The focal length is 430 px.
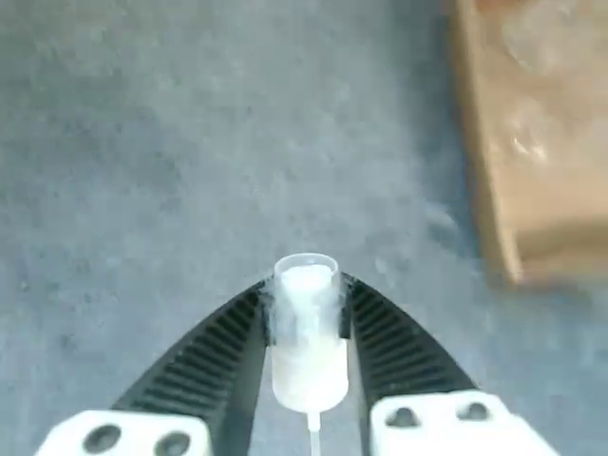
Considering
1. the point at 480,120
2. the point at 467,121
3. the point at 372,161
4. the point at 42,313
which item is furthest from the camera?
the point at 42,313

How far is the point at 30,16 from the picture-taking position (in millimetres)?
255

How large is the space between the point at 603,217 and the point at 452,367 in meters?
0.204

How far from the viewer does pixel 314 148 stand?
25.0cm

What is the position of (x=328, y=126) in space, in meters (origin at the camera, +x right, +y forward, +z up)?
(0.014, 0.248, 0.058)

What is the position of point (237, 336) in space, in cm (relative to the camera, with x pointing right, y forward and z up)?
(-1.6, 10.6, -2.7)

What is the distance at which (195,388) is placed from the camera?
0.288 ft

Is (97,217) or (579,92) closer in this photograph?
(579,92)

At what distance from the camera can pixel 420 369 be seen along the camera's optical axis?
0.298ft

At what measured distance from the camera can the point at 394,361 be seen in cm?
9.5

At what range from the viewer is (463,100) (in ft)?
0.730

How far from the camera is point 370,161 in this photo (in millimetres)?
248

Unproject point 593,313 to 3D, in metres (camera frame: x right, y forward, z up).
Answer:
(0.166, 0.247, -0.049)

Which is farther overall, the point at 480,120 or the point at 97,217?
the point at 97,217

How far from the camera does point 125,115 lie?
0.847ft

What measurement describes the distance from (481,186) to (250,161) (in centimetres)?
12.9

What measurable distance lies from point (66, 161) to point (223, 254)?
11.2 cm

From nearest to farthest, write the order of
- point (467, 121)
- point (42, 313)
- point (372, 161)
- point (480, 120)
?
point (480, 120), point (467, 121), point (372, 161), point (42, 313)

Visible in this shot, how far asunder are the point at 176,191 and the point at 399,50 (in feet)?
0.501

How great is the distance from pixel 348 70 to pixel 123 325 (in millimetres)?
210

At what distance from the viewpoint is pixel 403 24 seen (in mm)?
236

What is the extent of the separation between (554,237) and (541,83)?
0.085m

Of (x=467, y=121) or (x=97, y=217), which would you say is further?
(x=97, y=217)
